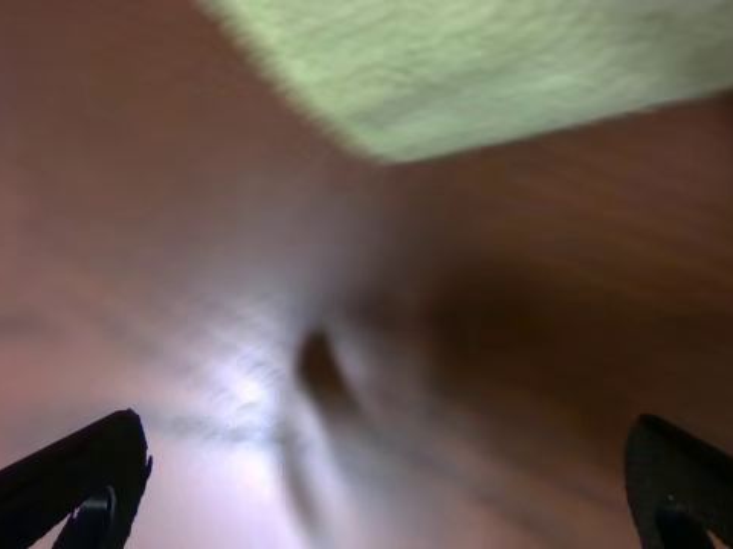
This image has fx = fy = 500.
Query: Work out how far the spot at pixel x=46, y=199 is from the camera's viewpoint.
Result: 0.147 meters.
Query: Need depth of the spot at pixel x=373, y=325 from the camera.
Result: 0.125 meters.
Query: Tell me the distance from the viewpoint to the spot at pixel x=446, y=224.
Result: 0.120 meters.
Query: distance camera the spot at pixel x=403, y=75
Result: 0.122 meters.
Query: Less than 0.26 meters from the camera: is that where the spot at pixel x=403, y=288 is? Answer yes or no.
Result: Yes.
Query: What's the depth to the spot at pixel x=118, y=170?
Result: 0.141 meters.
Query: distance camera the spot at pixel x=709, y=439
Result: 0.108 meters.
